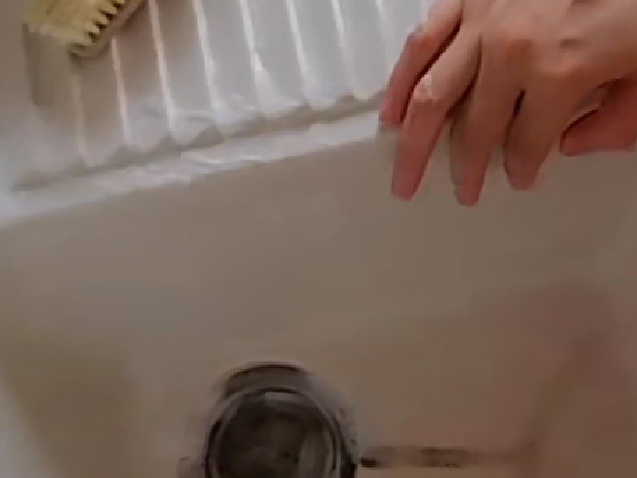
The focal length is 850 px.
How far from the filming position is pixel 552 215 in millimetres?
532

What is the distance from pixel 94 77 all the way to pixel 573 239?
31.0cm

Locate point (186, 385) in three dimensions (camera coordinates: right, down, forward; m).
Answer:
(-0.080, 0.089, 0.543)

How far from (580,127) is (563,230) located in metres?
0.184

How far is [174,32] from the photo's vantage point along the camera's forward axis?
15.22 inches

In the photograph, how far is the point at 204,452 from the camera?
548mm

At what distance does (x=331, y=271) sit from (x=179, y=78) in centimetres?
20.0

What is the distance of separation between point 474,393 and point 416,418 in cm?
4.0

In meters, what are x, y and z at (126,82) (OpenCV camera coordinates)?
(-0.085, -0.070, 0.382)

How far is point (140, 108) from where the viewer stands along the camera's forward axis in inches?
14.98

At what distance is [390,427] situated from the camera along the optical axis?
54.2 cm

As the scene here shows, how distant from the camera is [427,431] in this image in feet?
1.773

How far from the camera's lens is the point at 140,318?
53.1cm

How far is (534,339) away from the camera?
539 millimetres

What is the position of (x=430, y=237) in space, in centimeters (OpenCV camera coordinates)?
(7.3, -0.2, 54.1)

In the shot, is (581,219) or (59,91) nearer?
(59,91)

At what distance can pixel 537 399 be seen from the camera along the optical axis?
536mm

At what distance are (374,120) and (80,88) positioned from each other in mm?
133

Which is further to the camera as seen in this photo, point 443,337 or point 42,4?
point 443,337

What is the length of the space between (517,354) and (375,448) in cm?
10.6
